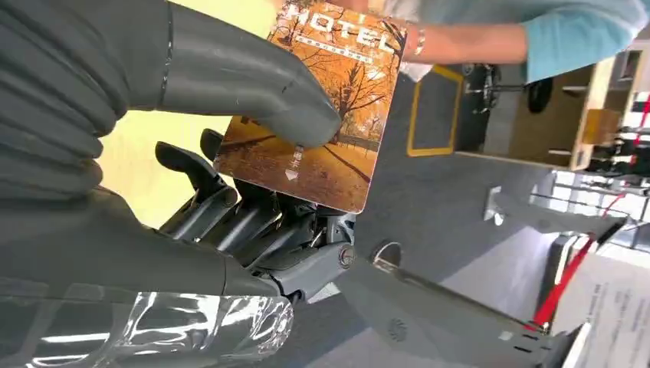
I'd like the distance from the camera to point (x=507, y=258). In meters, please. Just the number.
3.89
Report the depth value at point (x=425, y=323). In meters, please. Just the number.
1.18
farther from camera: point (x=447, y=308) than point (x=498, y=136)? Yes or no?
No
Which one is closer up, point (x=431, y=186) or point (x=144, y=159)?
point (x=144, y=159)
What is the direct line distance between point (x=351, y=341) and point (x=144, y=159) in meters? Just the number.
1.94
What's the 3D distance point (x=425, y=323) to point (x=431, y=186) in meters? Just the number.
1.24
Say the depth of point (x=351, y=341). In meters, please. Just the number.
1.97
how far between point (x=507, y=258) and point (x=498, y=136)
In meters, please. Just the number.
1.98
